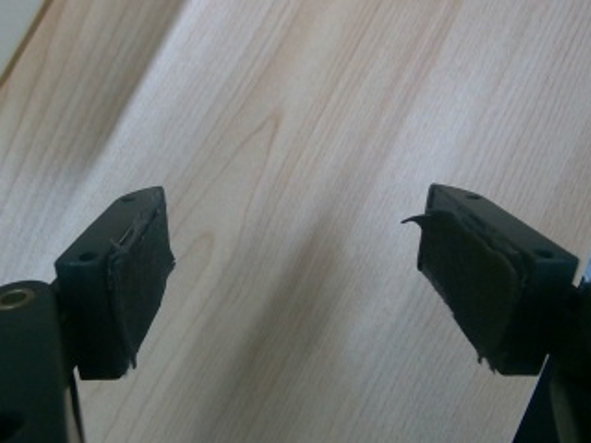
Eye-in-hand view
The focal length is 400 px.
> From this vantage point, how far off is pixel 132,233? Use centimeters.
The depth is 8.0 cm.
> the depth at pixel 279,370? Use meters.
Roughly 0.136 m.
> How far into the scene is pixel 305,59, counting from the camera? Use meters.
Its depth is about 0.147 m.
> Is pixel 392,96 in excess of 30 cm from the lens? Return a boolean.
False
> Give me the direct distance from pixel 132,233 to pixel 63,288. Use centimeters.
approx 1.7 cm
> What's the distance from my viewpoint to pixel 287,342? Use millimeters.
137 mm from the camera.
